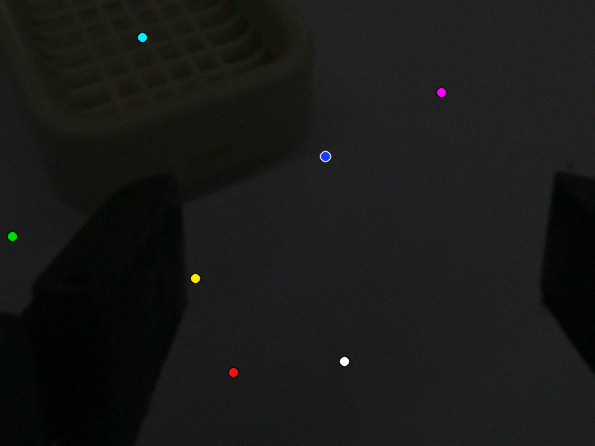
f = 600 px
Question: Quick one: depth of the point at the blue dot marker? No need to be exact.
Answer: approximately 8 inches

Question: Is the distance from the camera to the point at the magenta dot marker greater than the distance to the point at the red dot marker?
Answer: yes

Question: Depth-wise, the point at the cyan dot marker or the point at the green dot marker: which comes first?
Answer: the point at the green dot marker

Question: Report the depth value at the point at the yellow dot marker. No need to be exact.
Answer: approximately 6 inches

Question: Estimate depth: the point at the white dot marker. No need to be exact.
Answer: approximately 6 inches

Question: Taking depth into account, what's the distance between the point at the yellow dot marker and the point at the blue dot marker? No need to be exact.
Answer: approximately 2 inches

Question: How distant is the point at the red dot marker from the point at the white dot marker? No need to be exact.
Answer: approximately 1 inch

